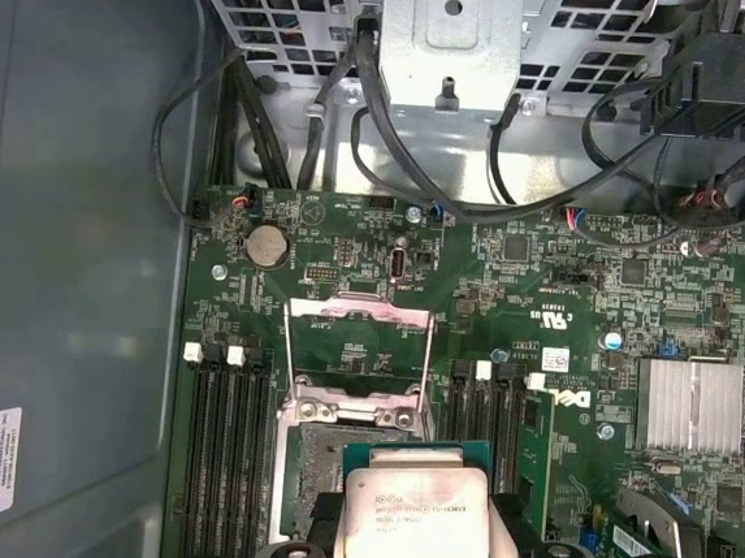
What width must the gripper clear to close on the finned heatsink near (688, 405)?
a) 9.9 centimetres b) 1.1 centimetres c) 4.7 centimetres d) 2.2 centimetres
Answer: c) 4.7 centimetres
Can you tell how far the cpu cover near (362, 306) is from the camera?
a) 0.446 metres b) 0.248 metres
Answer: b) 0.248 metres
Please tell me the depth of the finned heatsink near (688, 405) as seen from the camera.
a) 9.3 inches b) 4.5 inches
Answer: a) 9.3 inches
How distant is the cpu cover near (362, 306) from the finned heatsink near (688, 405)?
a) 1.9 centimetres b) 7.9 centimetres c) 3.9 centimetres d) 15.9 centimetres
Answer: d) 15.9 centimetres
